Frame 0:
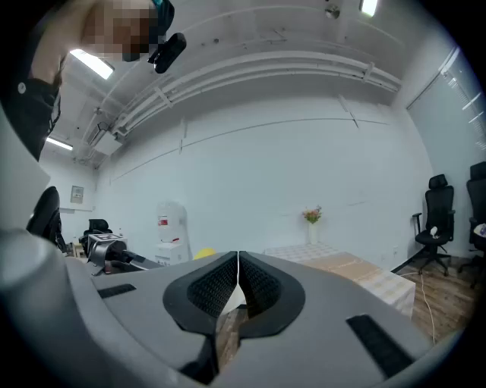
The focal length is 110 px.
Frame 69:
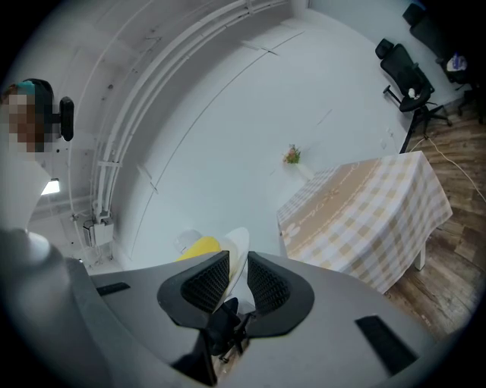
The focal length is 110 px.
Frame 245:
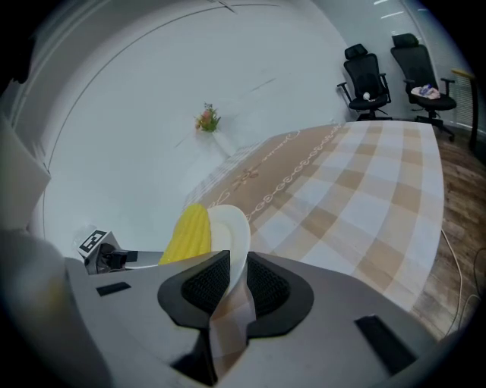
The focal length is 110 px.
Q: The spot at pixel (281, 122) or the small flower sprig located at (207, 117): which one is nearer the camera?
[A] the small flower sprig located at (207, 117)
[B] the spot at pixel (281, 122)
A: A
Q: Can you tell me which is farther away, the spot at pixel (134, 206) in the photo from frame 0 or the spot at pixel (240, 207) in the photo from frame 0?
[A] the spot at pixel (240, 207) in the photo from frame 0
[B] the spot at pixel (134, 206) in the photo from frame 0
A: B
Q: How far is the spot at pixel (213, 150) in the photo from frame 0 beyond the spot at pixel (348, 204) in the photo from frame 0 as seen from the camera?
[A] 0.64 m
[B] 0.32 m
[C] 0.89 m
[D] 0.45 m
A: D
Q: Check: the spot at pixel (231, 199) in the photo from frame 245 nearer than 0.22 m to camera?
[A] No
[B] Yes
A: A
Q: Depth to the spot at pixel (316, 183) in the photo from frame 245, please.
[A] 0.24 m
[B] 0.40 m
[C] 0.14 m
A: C
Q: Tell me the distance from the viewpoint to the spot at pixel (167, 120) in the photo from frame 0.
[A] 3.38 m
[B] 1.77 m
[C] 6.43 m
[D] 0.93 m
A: B
